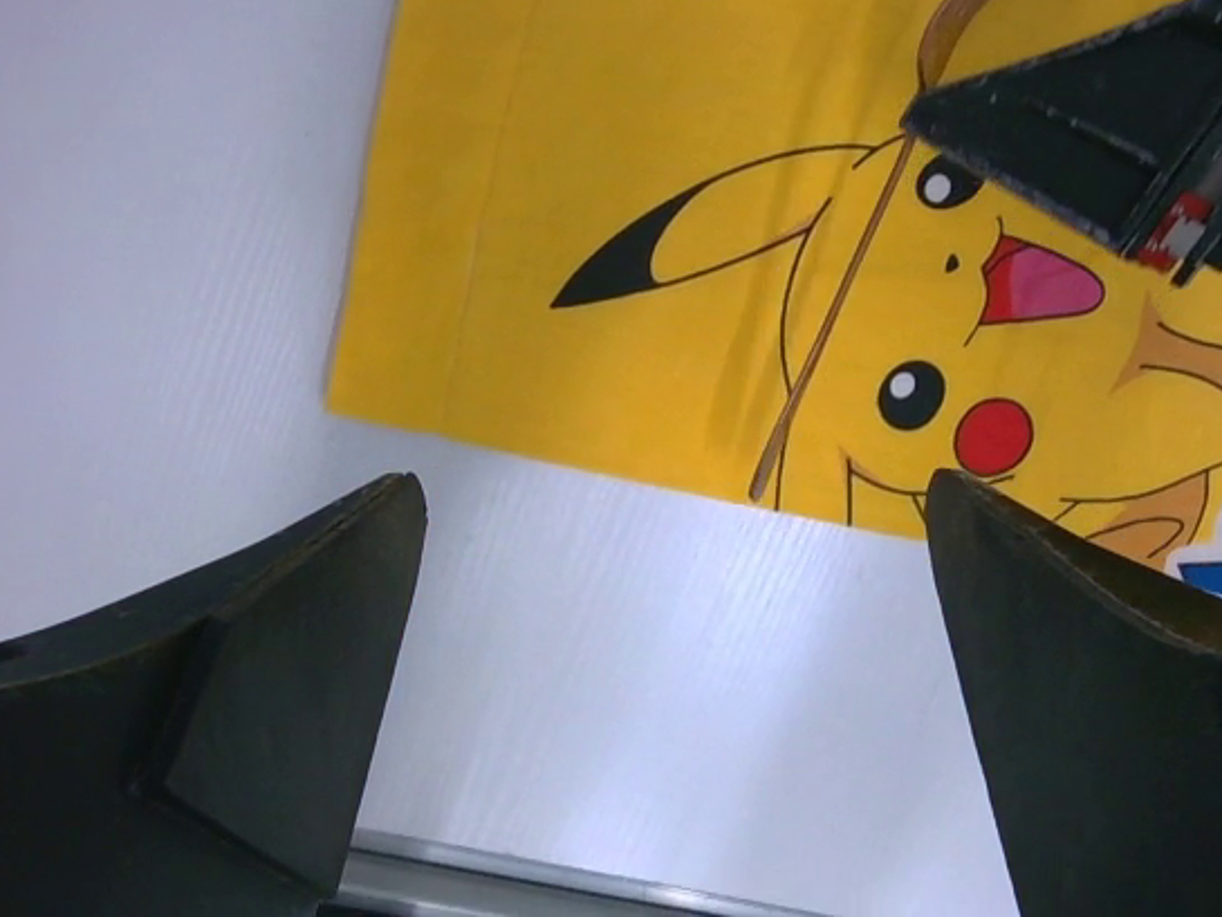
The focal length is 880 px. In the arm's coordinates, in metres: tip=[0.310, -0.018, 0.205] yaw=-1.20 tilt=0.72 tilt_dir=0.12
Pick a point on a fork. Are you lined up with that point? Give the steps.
Fork: at (835, 301)
Spot straight below the gripper: (575, 347)
Offset right in the image ~ 0.102 m
Offset up in the image ~ 0.014 m
Image right, in the arm's axes = (cos(yaw), sin(yaw)) = (cos(-1.20), sin(-1.20)) = (0.362, -0.932)
Image up, in the arm's axes = (-sin(yaw), cos(yaw)) = (0.932, 0.362)
Move = offset right * image right + offset up * image up = 0.102 * (0.362, -0.932) + 0.014 * (0.932, 0.362) = (0.050, -0.090) m
New position = tip + move = (0.310, -0.018) + (0.050, -0.090) = (0.360, -0.108) m
Length of the move = sqrt(0.050**2 + (-0.090)**2) = 0.103 m
Lined up (within 0.02 m)? 0.103 >= 0.02, so no
